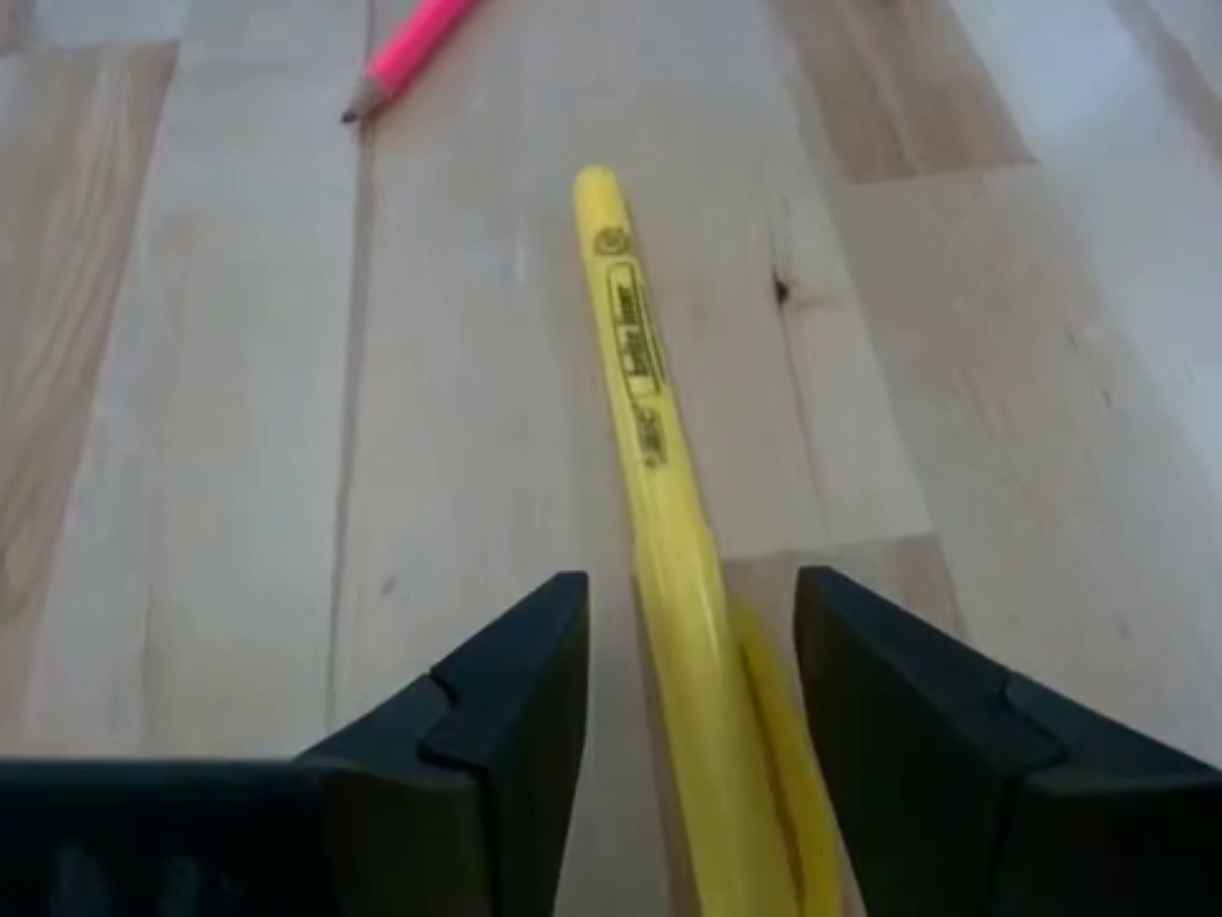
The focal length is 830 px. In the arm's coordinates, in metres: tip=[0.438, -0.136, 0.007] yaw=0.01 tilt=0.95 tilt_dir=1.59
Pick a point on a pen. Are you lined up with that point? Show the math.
Pen: at (642, 383)
Where the gripper would land if it went straight down: (697, 620)
Offset right in the image ≈ -0.008 m
Offset up in the image ≈ 0.040 m
Image right, in the arm's axes = (cos(yaw), sin(yaw)) = (cos(0.01), sin(0.01)) = (1.000, 0.010)
Image up, in the arm's axes = (-sin(yaw), cos(yaw)) = (-0.010, 1.000)
Move = offset right × image right + offset up × image up = -0.008 × (1.000, 0.010) + 0.040 × (-0.010, 1.000) = (-0.008, 0.040) m
Target = tip + move = (0.438, -0.136) + (-0.008, 0.040) = (0.430, -0.096) m
Distance to move = √((-0.008)² + 0.040²) = 0.041 m
Lined up (within 0.02 m)? 0.041 ≥ 0.02, so no
